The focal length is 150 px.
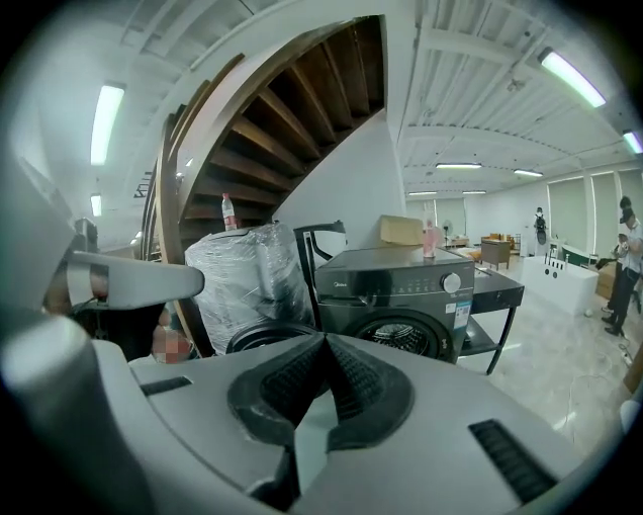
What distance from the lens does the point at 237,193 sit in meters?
1.355

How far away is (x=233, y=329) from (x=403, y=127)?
2.948 m

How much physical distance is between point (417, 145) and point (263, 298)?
3.634 m

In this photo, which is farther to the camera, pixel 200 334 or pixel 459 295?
pixel 200 334

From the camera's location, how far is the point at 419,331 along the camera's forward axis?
0.505 meters

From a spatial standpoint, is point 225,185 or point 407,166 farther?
point 407,166

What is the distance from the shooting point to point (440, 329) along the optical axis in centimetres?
44.7

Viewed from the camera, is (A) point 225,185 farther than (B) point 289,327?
Yes

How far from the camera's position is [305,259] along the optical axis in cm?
151.4

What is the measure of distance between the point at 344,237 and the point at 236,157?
124.7 cm

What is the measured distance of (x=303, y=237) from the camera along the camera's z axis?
1.496 metres

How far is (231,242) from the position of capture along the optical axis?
2.311 ft

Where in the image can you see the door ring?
(264, 336)

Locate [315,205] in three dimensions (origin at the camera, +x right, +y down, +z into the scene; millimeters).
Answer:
(-74, -671, 1933)

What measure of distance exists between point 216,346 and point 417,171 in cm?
518.6

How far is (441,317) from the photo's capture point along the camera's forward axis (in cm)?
43.6

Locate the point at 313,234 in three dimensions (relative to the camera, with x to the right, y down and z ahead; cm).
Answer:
(-7.4, -22.5, 146.8)

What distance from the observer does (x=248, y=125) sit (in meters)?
0.866
